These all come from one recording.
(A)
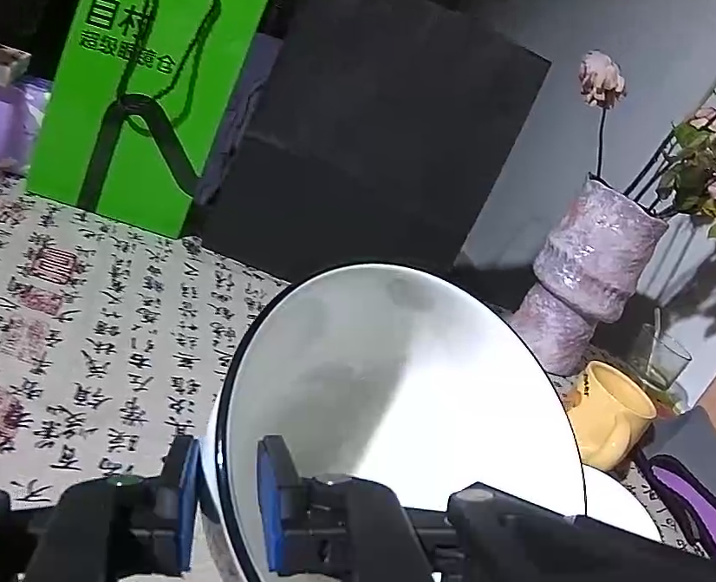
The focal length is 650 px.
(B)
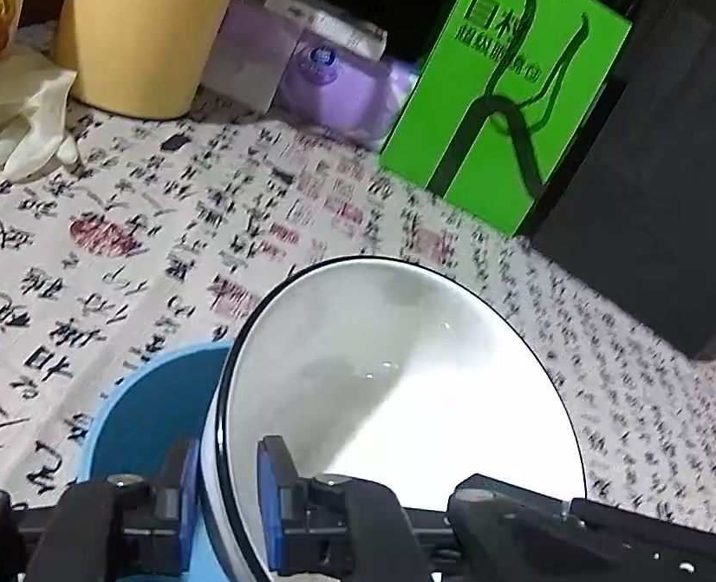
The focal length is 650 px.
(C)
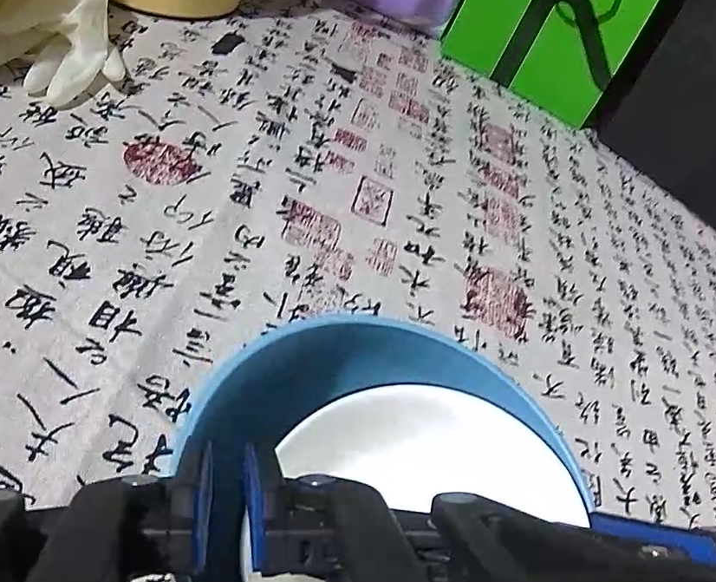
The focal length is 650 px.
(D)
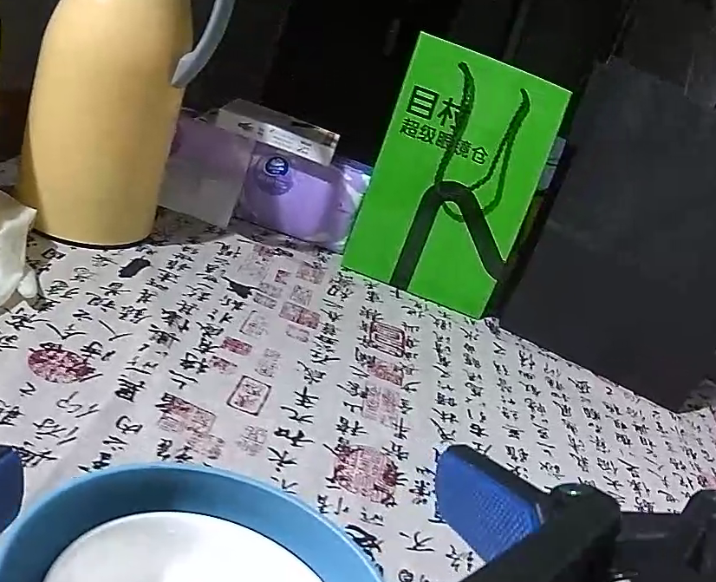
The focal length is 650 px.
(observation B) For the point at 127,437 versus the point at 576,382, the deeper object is the point at 576,382.
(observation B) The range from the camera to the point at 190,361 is 22.9 centimetres.
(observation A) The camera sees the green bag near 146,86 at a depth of 60.9 centimetres.
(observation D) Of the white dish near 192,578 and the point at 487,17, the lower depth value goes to the white dish near 192,578.
